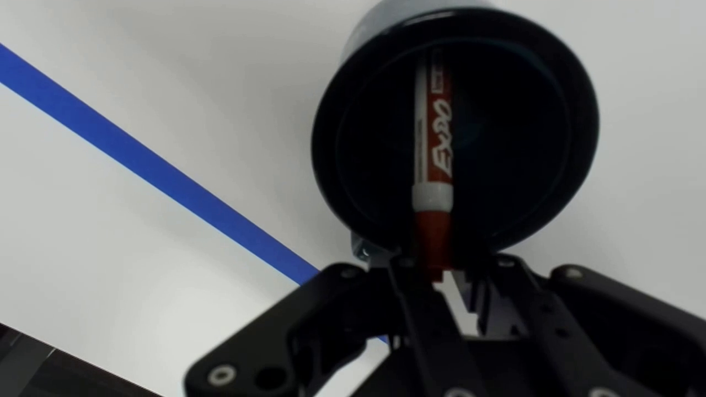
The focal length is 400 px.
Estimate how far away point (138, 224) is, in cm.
29.3
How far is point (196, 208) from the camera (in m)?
0.283
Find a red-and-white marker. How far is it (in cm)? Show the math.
Location: (432, 189)
Edges: (414, 164), (452, 164)
Size in pixels = 452 - 414 = 38 px
Actual size: about 1.5 cm
Distance from the camera = focal length * actual size / size in pixels = 400 * 1.5 / 38 = 15.8 cm
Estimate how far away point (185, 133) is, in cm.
24.9
